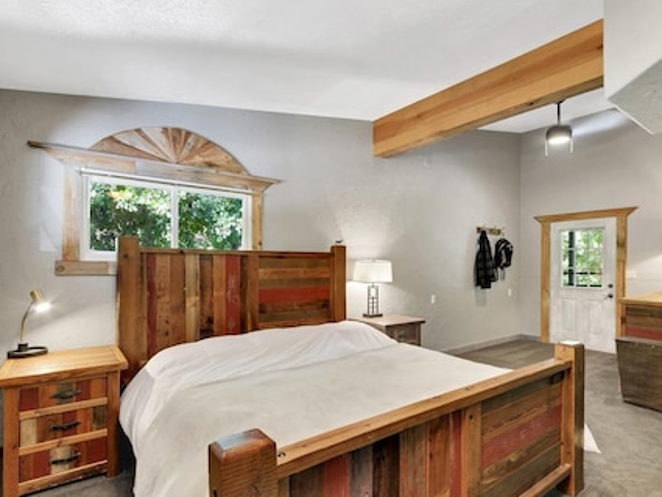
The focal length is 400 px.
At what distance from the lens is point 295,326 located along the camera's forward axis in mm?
3207

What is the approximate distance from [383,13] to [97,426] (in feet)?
8.80

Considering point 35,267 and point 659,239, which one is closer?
point 35,267

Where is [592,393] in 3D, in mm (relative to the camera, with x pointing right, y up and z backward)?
(2390, -1322, -3613)

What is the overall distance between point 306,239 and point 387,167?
126 cm

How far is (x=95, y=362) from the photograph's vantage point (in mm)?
2262

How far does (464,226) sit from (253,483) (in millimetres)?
4590

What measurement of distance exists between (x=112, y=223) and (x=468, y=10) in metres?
2.57

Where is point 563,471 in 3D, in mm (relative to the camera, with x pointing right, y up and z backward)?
(1186, -1138, -2023)

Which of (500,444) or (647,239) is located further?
(647,239)

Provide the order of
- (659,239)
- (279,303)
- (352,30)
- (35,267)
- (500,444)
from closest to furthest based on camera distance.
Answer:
(500,444) < (352,30) < (35,267) < (279,303) < (659,239)

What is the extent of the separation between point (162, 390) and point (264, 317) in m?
1.09

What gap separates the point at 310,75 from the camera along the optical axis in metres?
2.63

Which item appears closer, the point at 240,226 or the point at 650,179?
the point at 240,226

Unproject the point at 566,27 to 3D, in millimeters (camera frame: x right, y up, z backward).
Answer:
(1306, 1228, -2192)

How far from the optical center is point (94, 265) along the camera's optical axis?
2.66m

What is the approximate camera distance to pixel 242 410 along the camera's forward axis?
1732 millimetres

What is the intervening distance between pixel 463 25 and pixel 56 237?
9.08 feet

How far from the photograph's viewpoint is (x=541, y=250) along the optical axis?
18.3 ft

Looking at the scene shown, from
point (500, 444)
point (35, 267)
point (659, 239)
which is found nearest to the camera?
point (500, 444)

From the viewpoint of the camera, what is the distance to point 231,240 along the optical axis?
321 cm

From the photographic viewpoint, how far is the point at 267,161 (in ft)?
10.9

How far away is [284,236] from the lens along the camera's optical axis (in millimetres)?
3409
